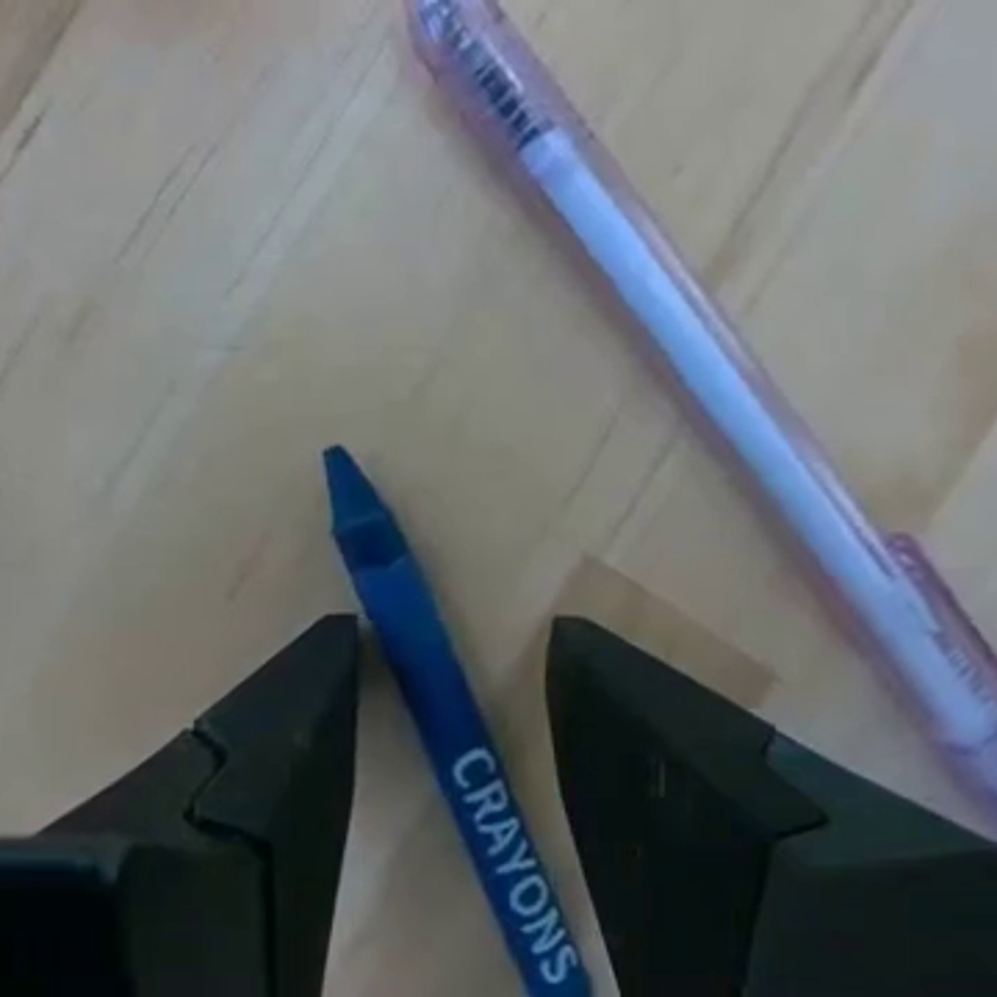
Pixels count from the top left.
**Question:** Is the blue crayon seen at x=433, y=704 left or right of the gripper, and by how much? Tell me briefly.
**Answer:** Something like 4 mm left.

